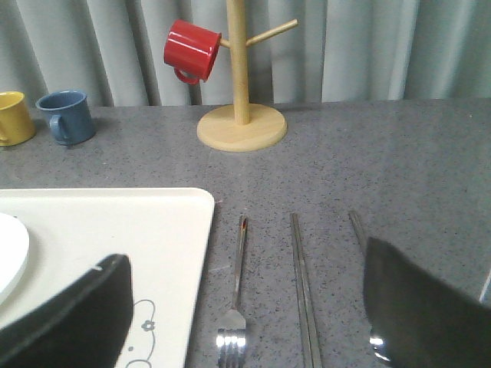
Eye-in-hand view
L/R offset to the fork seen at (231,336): 1.4 cm to the left
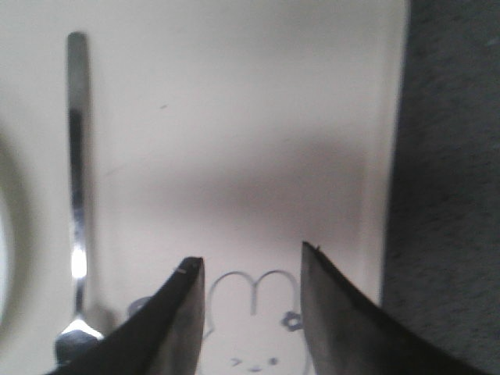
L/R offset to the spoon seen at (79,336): 8.6 cm to the left
